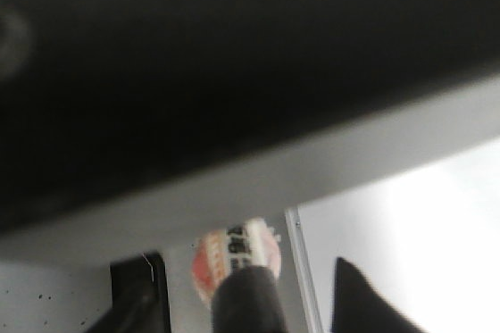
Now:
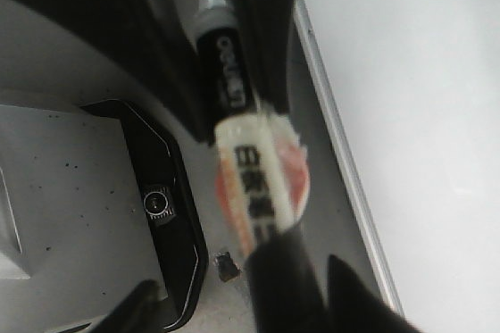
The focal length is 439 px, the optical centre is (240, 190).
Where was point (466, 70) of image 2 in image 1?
[448, 321]
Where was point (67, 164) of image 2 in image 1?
[40, 296]
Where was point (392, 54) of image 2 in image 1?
[376, 278]
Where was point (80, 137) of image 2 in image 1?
[62, 265]
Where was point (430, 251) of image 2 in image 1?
out of view
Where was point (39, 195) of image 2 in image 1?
out of view
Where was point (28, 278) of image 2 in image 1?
out of view
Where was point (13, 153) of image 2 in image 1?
out of view
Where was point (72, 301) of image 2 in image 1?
out of view
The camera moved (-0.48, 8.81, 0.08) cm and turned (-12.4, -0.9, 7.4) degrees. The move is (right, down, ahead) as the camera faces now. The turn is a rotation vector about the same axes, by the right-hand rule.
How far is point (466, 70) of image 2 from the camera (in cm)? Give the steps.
Same point in image 1: (448, 321)
Lens distortion: small
With the camera's turn undone = (448, 321) rotated by (12.4, 0.9, -7.4) degrees = (458, 196)
Shift in y = 196 - 70 = 126 px
Pixels from centre = 196 - 190 = 6 px
Depth = (focal length × move down - pixels from centre × move ahead) / shift = (439 × 8.81 - 6 × 0.08) / 126 = (3867.59 - 0.48) / 126 = 3867.11 / 126 = 30.7 cm
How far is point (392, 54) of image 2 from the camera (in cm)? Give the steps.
Same point in image 1: (376, 278)
Lens distortion: small
With the camera's turn undone = (376, 278) rotated by (12.4, 0.9, -7.4) degrees = (385, 164)
Shift in y = 164 - 54 = 110 px
Pixels from centre = 164 - 190 = -26 px
Depth = (focal length × move down - pixels from centre × move ahead) / shift = (439 × 8.81 - (-26) × 0.08) / 110 = (3867.59 - (-2.08)) / 110 = 3869.67 / 110 = 35.2 cm
